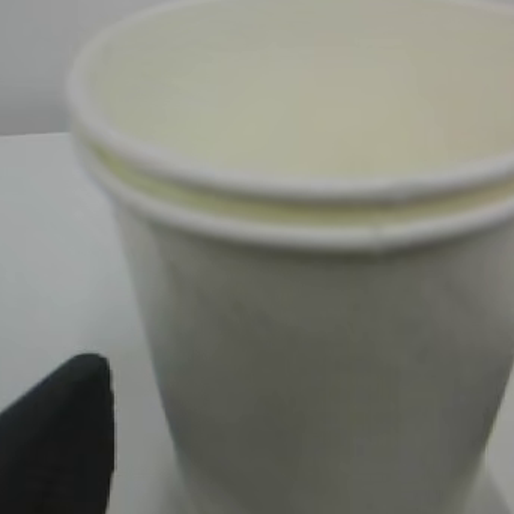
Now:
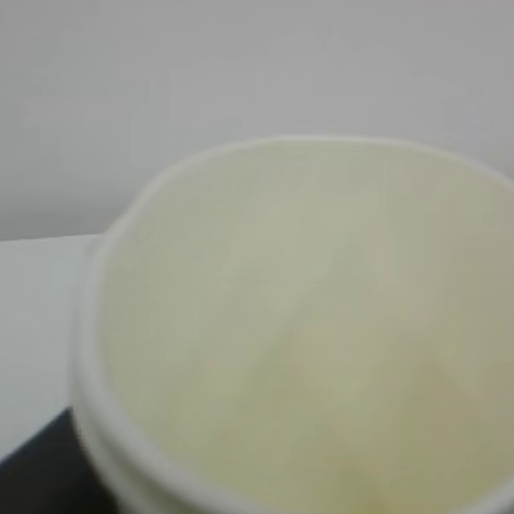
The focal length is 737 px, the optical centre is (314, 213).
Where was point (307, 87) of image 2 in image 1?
out of view
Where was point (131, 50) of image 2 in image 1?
out of view
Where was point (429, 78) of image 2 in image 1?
out of view
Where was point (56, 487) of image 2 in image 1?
on the gripper
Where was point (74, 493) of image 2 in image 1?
on the gripper
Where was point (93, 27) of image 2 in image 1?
out of view
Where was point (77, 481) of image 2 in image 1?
on the gripper
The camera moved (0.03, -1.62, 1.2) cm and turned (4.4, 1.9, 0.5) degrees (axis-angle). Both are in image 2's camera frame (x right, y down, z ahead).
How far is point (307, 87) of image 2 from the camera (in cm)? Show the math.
Same point in image 1: out of view, so can't triangulate
Depth ≈ 27.0 cm
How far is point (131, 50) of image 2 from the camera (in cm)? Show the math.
Same point in image 1: out of view, so can't triangulate
Depth ≈ 24.9 cm
